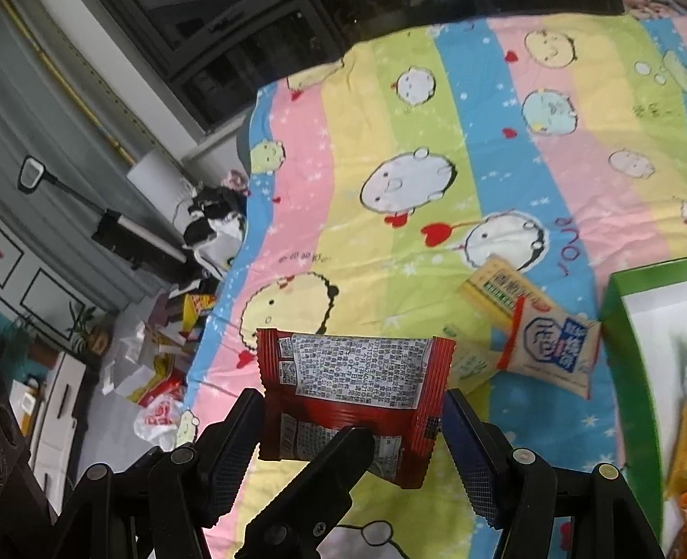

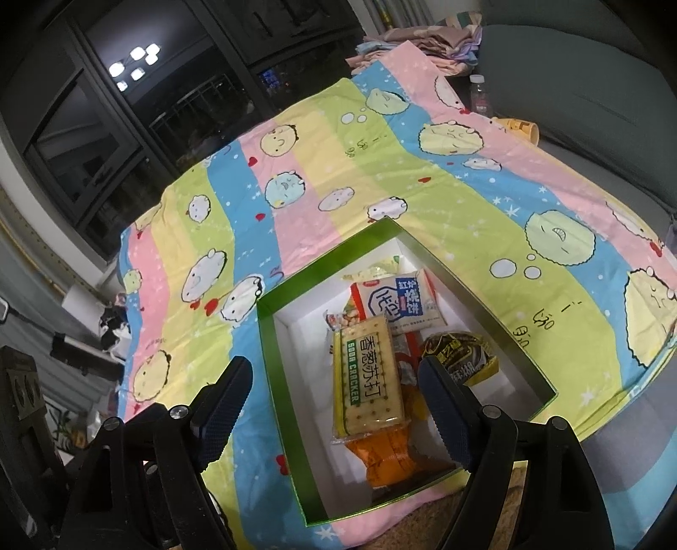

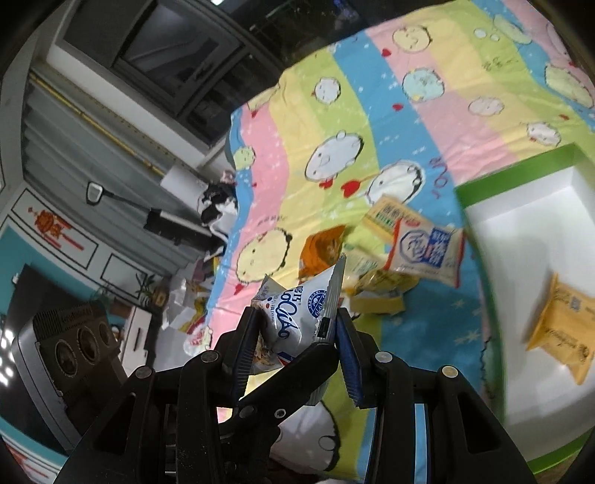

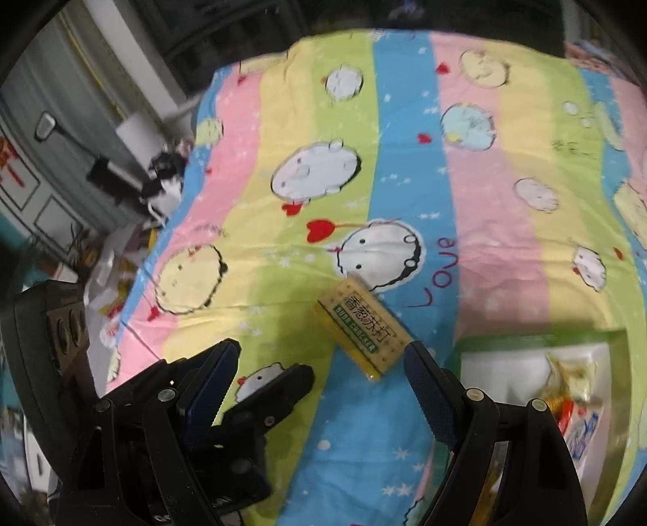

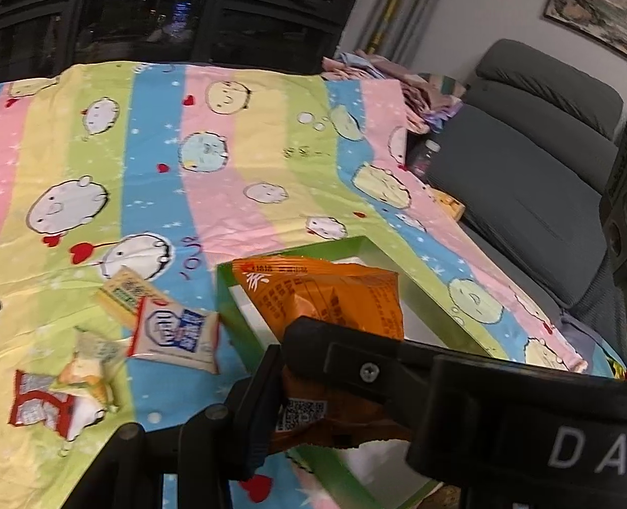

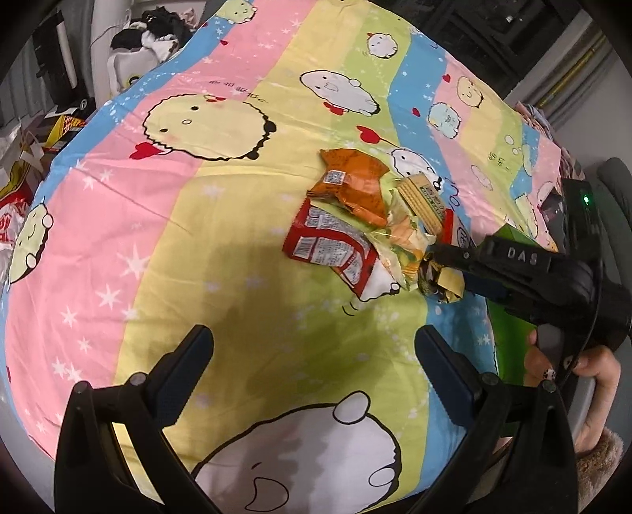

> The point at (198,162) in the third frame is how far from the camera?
130.1 cm
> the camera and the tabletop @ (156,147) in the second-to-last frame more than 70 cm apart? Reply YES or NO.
NO
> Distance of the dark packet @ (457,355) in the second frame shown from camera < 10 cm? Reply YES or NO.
NO
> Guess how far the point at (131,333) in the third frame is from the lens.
156.1 cm
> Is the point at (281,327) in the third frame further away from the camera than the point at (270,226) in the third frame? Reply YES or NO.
NO
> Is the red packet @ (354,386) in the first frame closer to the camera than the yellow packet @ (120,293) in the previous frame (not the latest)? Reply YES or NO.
YES
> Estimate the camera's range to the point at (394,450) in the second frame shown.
16.4 cm
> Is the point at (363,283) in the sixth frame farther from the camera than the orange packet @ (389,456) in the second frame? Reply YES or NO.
YES
